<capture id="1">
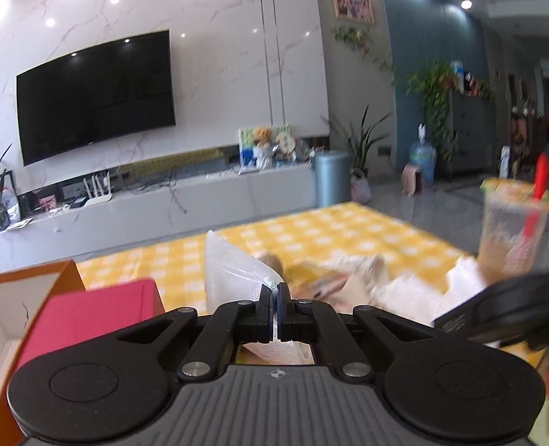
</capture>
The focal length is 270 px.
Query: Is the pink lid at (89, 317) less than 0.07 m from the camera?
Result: No
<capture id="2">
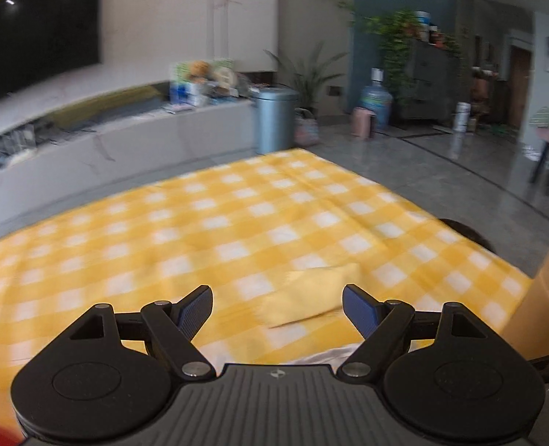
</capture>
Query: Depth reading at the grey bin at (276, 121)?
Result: Approx. 1.37 m
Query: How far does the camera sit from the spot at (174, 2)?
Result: Approx. 1.08 m
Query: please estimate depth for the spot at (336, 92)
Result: Approx. 1.98 m
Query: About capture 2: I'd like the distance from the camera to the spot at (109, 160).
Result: Approx. 1.17 m
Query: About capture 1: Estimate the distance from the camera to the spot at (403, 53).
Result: Approx. 1.89 m
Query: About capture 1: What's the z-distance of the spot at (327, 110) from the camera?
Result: Approx. 1.88 m
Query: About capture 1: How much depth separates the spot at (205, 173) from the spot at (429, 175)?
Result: Approx. 0.38 m
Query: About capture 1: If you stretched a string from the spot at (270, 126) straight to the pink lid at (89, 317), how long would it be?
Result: Approx. 1.79 m
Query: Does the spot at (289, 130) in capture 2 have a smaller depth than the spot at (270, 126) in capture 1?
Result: Yes
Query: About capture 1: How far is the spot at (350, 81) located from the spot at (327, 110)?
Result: Approx. 0.33 m
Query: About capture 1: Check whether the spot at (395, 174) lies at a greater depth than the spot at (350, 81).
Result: Yes
